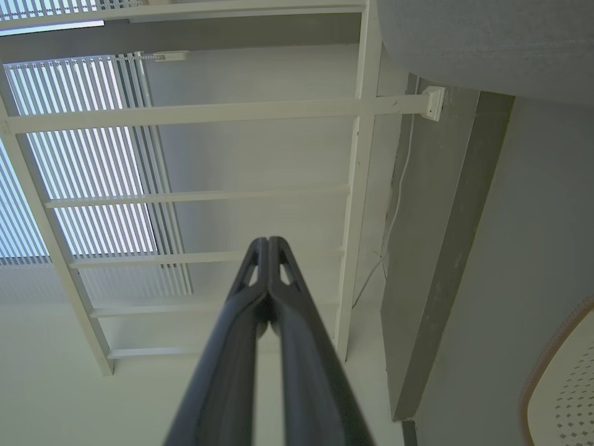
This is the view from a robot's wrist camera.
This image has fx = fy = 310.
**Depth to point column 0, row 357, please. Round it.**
Approximately 104 cm

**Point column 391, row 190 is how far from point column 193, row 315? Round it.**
Approximately 84 cm

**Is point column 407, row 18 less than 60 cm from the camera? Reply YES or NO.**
YES

